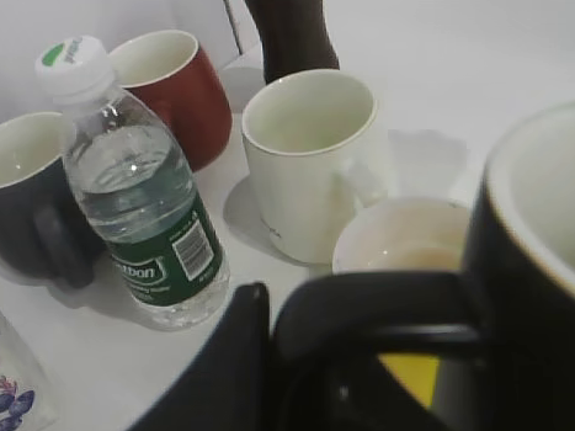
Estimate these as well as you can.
I need to know which is nearer the camera, the smaller dark mug near (19, 182) or the dark red mug near (179, 91).

smaller dark mug

How far off is pixel (147, 17) from the smaller dark mug near (19, 182) in m? Just the number.

0.209

Length of the straight line joining pixel (92, 160) and the dark red mug near (179, 91) in m? Just the number.

0.153

Pixel (92, 160) — depth in m? Just the number.

0.282

What's the camera depth reading for pixel (154, 386) in m? Just the number.

0.334

Verify: pixel (44, 182) has smaller depth from the camera than pixel (148, 53). Reply YES or NO.

YES

i need the depth for pixel (186, 253)
Give it in m. Just the number.

0.323

